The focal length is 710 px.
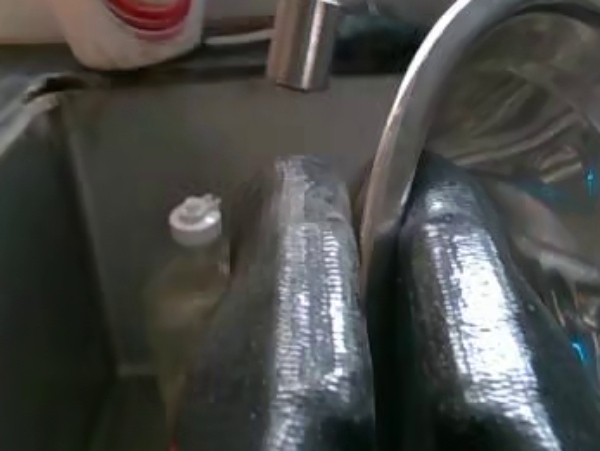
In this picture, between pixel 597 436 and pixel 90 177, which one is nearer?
pixel 597 436

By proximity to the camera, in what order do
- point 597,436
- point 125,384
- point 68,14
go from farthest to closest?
point 125,384, point 68,14, point 597,436

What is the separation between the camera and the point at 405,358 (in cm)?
6.8

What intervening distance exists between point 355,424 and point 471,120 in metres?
0.10

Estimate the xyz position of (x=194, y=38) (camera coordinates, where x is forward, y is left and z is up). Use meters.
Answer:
(0.418, 0.066, 0.117)

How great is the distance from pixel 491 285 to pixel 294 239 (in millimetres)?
20

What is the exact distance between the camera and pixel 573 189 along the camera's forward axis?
163 millimetres

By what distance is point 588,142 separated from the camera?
161mm

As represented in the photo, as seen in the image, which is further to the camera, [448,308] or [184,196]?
[184,196]

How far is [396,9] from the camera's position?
0.40 metres

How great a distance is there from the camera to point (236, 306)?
0.219 feet

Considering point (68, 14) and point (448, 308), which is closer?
point (448, 308)

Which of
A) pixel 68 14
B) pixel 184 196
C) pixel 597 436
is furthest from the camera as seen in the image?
pixel 184 196

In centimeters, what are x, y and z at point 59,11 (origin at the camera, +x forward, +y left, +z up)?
(39.0, 14.1, 12.6)

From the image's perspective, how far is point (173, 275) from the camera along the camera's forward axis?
15.81 inches

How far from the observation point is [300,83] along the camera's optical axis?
241mm

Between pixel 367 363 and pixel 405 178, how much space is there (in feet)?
0.09

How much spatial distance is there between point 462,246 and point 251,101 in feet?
1.14

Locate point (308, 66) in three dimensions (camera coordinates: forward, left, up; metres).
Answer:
(0.240, -0.003, 0.057)

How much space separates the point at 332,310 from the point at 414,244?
0.051 feet

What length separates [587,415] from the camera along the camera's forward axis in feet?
0.19

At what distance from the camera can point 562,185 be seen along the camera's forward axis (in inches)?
6.38

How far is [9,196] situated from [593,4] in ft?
0.96
